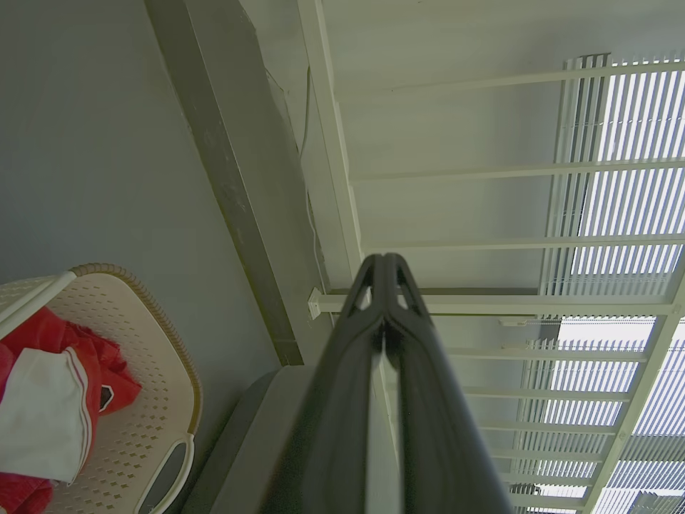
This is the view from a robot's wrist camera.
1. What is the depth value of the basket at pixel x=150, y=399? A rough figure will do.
508mm.
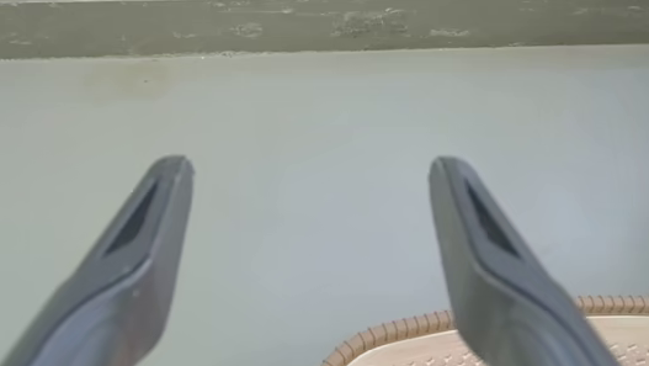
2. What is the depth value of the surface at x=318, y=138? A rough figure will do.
592mm.
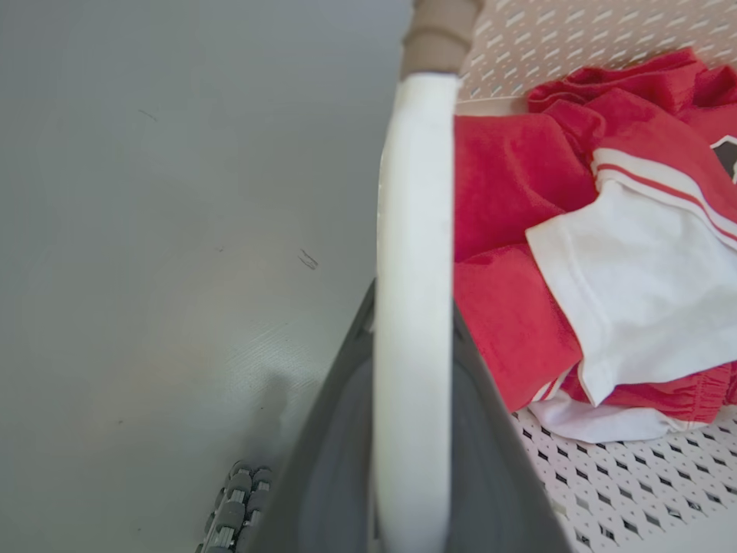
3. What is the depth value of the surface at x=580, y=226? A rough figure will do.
147mm.
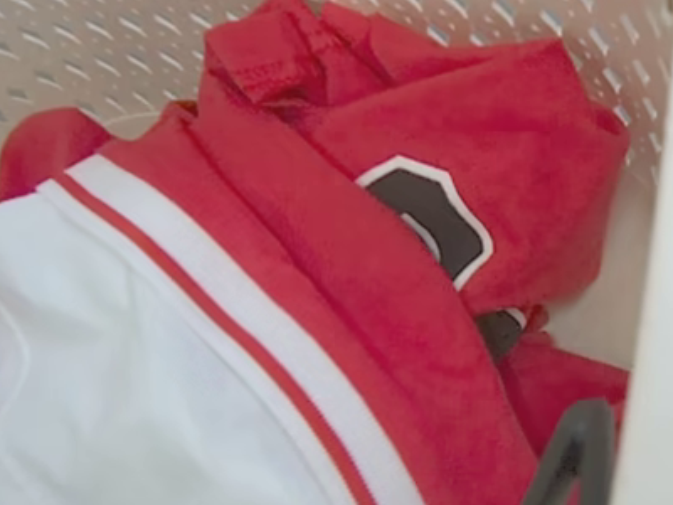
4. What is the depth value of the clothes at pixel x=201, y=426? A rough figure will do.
193mm.
